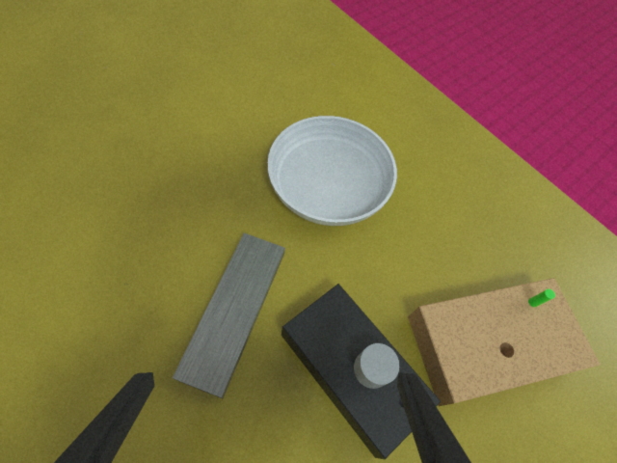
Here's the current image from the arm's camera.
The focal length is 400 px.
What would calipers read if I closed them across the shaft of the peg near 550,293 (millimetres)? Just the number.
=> 5
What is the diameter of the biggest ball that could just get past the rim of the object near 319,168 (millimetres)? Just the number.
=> 73
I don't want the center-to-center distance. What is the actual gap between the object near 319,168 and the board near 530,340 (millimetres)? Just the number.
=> 56
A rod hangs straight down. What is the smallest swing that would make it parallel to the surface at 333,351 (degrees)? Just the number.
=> 90
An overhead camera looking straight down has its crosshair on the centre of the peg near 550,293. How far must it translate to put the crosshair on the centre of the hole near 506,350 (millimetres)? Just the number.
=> 31
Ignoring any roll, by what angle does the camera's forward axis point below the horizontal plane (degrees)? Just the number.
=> 62
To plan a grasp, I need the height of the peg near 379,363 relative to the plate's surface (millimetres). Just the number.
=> 15
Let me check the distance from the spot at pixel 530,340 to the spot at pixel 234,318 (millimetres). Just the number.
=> 146
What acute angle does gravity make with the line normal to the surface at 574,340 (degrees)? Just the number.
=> 0
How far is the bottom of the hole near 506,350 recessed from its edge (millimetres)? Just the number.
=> 9
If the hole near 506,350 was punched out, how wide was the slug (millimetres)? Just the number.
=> 7
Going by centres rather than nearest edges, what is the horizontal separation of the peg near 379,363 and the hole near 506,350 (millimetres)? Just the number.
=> 67
